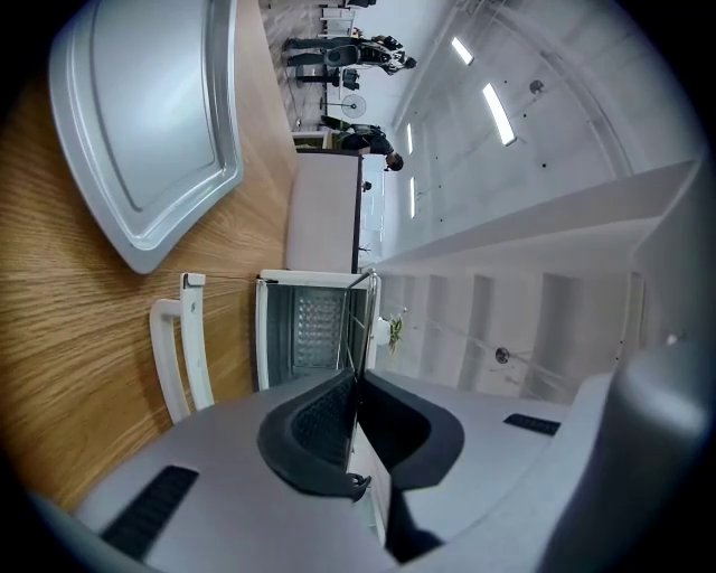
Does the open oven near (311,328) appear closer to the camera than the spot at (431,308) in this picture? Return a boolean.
True

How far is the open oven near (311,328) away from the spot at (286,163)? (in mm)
Approx. 522 millimetres

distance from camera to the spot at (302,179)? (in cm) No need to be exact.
Approx. 53 centimetres

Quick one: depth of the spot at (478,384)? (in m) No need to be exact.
Approx. 2.56 metres

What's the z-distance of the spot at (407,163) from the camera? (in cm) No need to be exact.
Approx. 425 centimetres

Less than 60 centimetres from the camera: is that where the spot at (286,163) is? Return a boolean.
True

